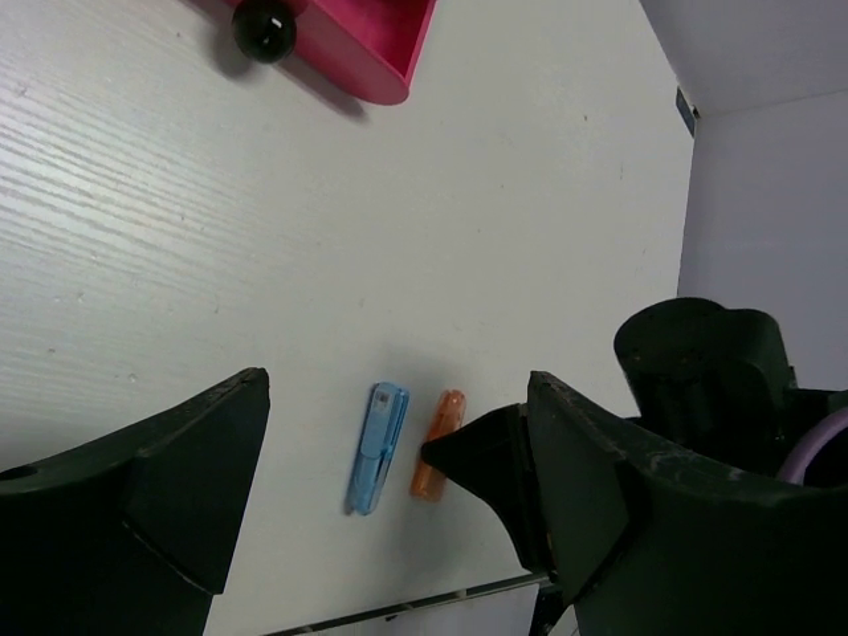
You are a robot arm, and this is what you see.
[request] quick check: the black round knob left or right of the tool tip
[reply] Left
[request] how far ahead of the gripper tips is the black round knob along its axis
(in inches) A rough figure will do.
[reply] Approx. 7 inches
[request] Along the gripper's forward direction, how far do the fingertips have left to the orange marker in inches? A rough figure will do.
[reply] Approx. 3 inches
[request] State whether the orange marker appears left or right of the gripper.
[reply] Right
